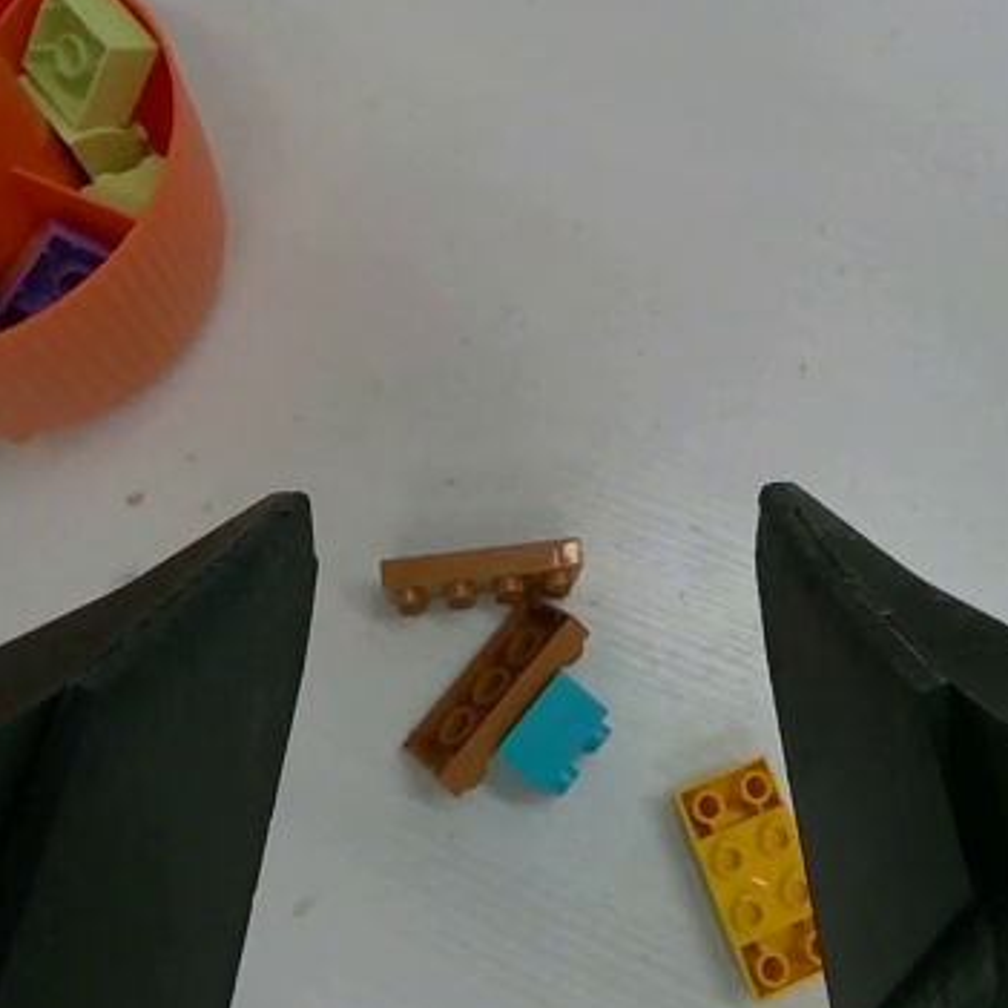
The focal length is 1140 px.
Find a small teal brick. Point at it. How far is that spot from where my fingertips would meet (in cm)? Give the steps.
Where the fingertips would meet: pixel (534, 511), depth ≈ 14.9 cm
Small teal brick: pixel (564, 728), depth ≈ 33.9 cm
Ahead = object depth - fingertip depth = 33.9 - 14.9 = 19.0 cm
Right of the fingertips ≈ 0.2 cm
Down from the fingertips ≈ 8.9 cm
Total distance = √(ahead² + right² + down²) = √(19.0² + 0.2² + 8.9²) = 21.0 cm
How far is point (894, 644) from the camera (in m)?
0.090
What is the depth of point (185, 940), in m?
0.100
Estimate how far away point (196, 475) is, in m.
0.389
